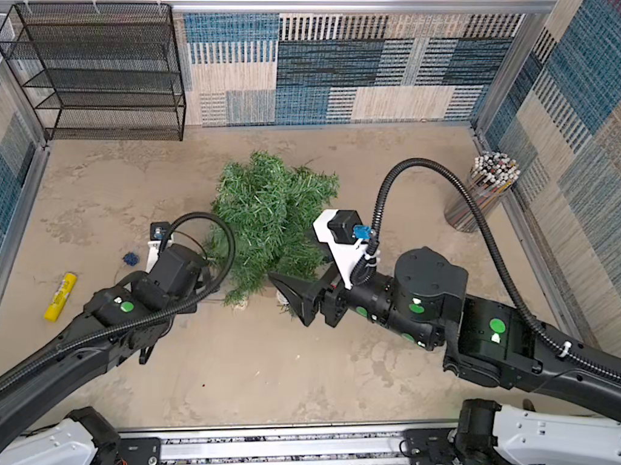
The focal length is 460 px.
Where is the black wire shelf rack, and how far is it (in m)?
(86, 71), 1.131 m
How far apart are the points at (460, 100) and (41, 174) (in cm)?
110.5
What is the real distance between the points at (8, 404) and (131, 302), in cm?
16.5
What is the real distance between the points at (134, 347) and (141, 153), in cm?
69.7
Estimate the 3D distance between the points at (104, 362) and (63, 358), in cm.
4.7
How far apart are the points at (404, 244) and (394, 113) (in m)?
0.414
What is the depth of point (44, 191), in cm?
111.8
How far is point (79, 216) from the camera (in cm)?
107.0
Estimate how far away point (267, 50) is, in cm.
109.9
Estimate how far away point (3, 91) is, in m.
1.095
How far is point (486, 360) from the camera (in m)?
0.469
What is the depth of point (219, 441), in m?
0.782
